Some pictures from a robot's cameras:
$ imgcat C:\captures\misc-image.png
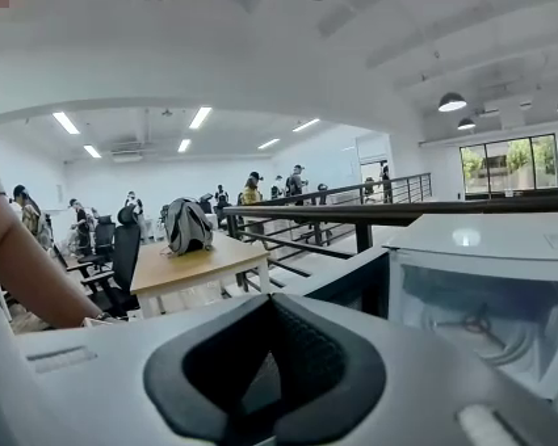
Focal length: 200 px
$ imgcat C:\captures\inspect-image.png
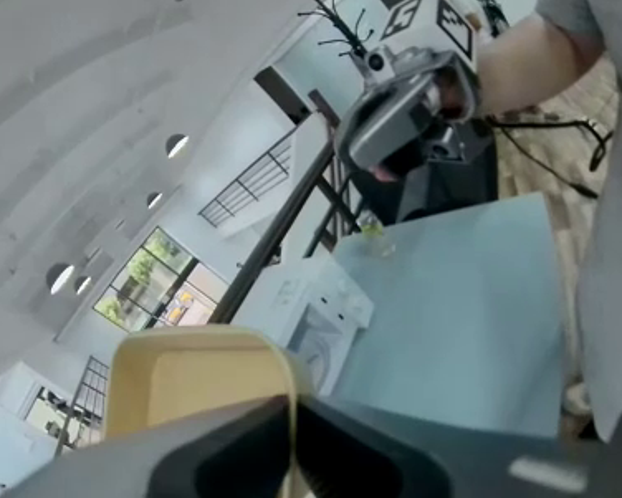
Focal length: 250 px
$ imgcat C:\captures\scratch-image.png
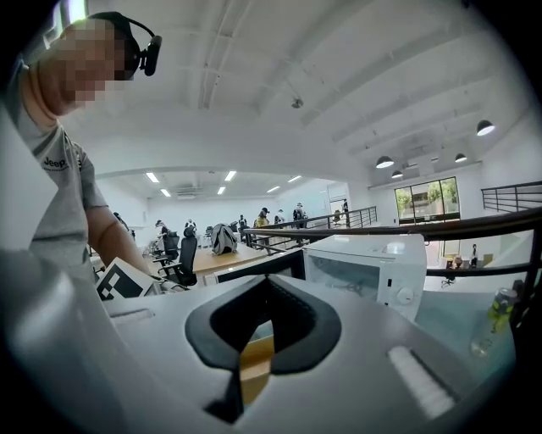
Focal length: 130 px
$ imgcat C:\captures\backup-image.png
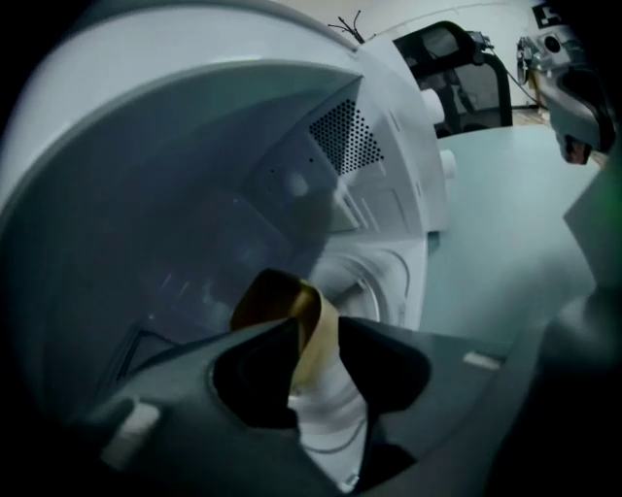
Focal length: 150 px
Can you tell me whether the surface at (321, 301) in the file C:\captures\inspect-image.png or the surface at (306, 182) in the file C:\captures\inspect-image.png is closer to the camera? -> surface at (321, 301) in the file C:\captures\inspect-image.png
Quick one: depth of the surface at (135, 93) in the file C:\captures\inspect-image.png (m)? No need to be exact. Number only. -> 3.3
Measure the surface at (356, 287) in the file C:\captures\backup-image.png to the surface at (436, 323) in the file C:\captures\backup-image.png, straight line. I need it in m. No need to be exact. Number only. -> 0.1
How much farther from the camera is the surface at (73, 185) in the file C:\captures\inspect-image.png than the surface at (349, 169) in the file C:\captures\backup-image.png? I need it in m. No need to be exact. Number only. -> 3.2
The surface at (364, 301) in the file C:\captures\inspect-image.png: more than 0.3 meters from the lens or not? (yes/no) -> Yes
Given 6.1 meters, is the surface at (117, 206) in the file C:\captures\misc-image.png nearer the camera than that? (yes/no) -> Yes
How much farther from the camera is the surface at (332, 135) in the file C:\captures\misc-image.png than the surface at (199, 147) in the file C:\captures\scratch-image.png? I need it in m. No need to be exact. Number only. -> 2.6
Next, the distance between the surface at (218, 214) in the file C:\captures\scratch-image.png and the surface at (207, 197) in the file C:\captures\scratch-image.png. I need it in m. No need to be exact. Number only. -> 0.8
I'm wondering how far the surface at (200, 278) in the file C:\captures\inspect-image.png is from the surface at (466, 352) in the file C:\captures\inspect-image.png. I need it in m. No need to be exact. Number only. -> 7.3
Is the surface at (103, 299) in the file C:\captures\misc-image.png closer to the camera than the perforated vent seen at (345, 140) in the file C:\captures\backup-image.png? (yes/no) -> No
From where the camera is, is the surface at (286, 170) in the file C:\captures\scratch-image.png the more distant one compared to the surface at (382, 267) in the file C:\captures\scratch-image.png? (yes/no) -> Yes
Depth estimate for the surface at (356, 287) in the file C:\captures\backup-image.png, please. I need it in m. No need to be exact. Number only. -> 0.2
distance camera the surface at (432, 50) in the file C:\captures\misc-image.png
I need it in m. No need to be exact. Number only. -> 2.4
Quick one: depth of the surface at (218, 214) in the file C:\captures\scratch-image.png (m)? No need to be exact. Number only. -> 4.8
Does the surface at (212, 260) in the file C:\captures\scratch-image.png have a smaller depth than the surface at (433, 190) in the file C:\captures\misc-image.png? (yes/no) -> Yes
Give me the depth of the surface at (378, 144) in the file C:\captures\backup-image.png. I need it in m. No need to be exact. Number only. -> 0.1
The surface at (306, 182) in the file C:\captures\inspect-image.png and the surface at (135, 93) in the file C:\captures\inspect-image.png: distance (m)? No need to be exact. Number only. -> 4.2
